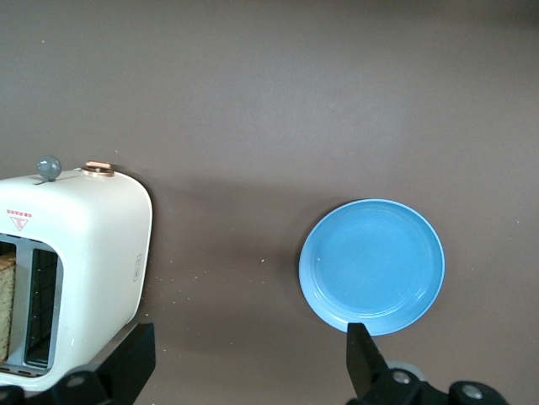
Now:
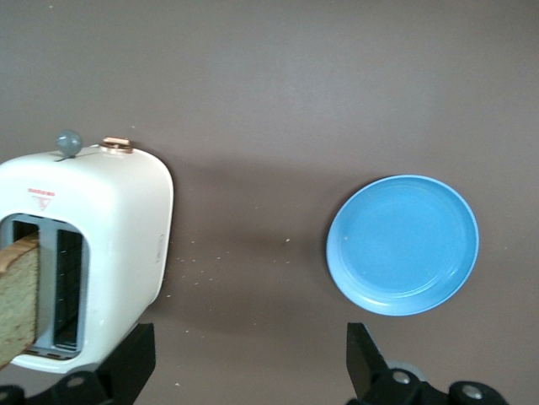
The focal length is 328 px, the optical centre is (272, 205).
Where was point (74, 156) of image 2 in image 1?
[54, 179]
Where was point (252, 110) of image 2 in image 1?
[228, 136]
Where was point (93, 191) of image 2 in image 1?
[68, 212]
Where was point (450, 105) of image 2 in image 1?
[414, 134]
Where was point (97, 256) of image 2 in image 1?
[70, 275]
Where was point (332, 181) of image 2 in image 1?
[304, 204]
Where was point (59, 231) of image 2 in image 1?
[35, 250]
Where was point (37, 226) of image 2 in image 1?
[15, 245]
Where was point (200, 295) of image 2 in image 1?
[178, 314]
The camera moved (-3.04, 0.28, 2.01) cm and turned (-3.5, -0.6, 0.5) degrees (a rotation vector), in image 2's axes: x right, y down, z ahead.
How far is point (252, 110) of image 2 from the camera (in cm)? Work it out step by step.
In image 1: (228, 136)
Lens distortion: small
Corrected for the turn = (228, 136) rotated by (3.5, 0.6, -0.5) degrees = (230, 115)
Shift in x = 230 - 252 = -22 px
Pixels from centre = 230 - 272 = -42 px
Depth = (focal length × move right - pixels from centre × move ahead) / shift = (328 × (-3.04) - (-42) × 2.01) / (-22) = (-997.12 - (-84.42)) / (-22) = -912.7 / (-22) = 41.5 cm
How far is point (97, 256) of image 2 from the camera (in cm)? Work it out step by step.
In image 1: (70, 275)
Lens distortion: small
Corrected for the turn = (70, 275) rotated by (3.5, 0.6, -0.5) degrees = (77, 256)
Shift in x = 77 - 97 = -20 px
Pixels from centre = 77 - 272 = -195 px
Depth = (focal length × move right - pixels from centre × move ahead) / shift = (328 × (-3.04) - (-195) × 2.01) / (-20) = (-997.12 - (-391.95)) / (-20) = -605.17 / (-20) = 30.3 cm
